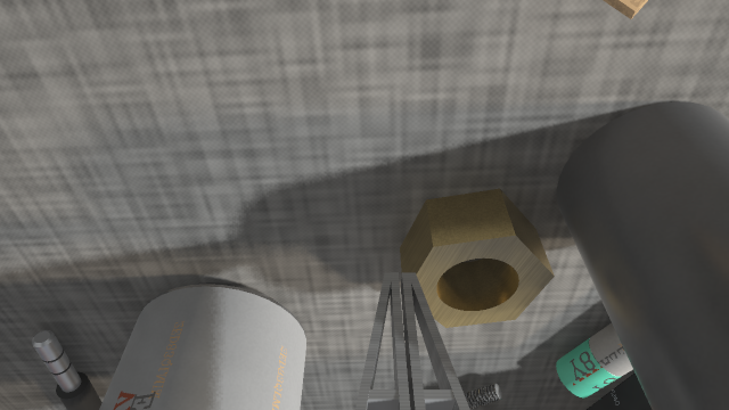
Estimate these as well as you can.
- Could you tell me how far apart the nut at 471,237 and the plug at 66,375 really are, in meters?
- About 0.146 m.
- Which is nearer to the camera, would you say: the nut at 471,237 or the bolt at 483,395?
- The nut.
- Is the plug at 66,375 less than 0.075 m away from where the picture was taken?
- No.
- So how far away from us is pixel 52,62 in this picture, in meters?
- About 0.099 m.
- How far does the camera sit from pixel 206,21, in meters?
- About 0.094 m.
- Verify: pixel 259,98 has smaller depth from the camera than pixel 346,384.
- Yes.
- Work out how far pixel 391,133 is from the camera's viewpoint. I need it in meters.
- About 0.111 m.
